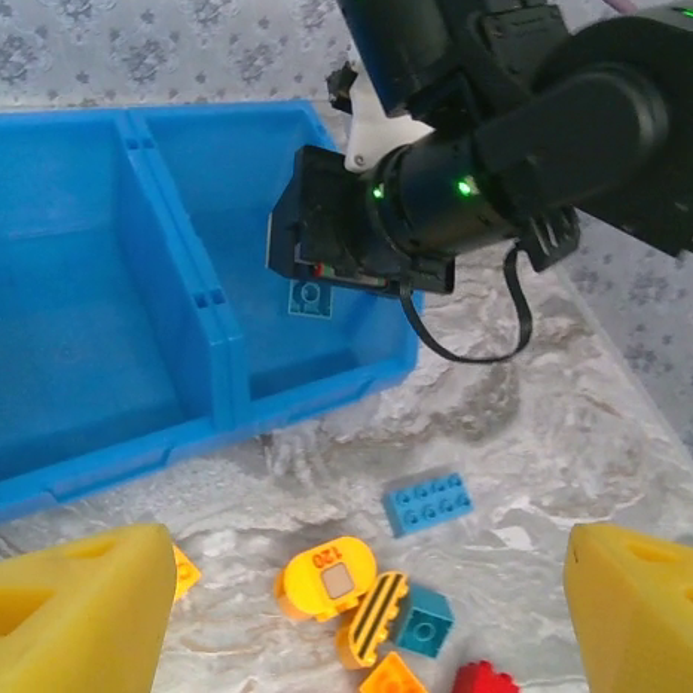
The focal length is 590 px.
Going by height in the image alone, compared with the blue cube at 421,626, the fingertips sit higher.
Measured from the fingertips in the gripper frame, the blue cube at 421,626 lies 38 mm to the right, 278 mm down and 204 mm forward.
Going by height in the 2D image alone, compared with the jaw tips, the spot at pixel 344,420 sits higher.
